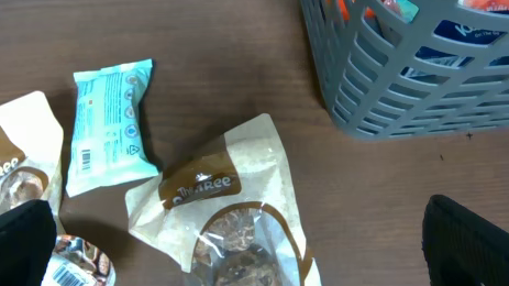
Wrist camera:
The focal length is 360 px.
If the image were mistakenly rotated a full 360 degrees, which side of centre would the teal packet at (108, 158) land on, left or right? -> left
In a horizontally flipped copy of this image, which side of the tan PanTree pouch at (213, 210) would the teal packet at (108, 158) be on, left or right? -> right
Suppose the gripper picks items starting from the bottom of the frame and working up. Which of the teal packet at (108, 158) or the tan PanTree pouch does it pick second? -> the teal packet
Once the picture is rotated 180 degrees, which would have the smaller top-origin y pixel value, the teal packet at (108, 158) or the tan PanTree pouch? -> the tan PanTree pouch
